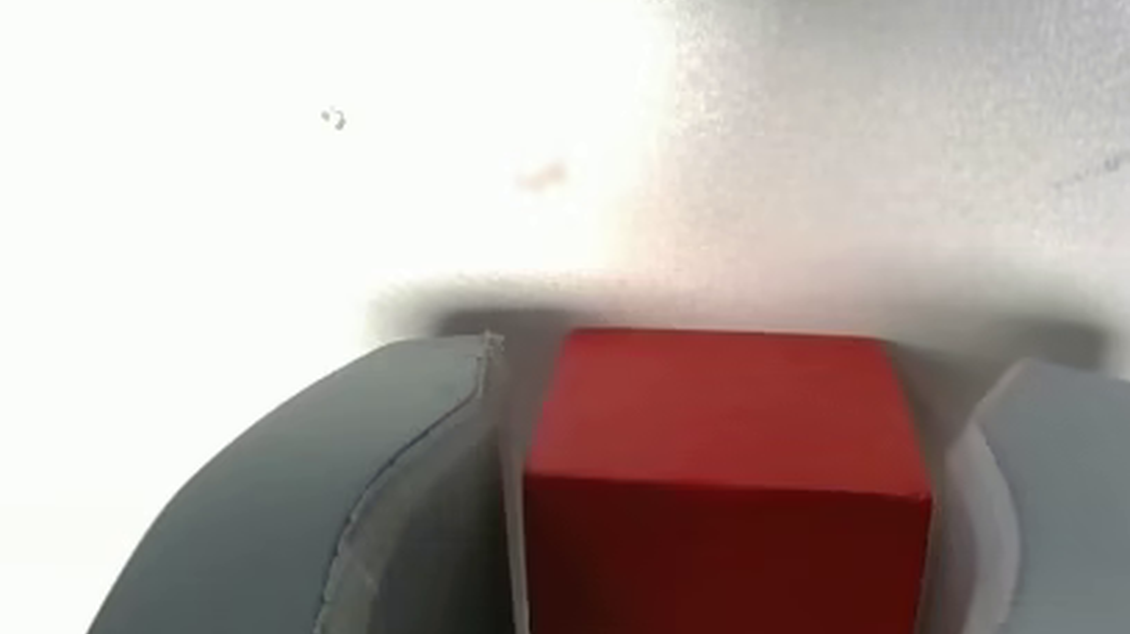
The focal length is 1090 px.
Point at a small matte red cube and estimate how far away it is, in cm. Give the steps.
Location: (724, 485)
Edge pixels: (527, 549), (923, 549)
Apparent size = 923 - 527 = 396 px
True size ≈ 3.9 cm
Distance from the camera = focal length * true size / apparent size = 1090 * 3.9 / 396 = 10.7 cm
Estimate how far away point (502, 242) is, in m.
0.140
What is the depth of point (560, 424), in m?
0.117
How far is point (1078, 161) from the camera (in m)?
0.123
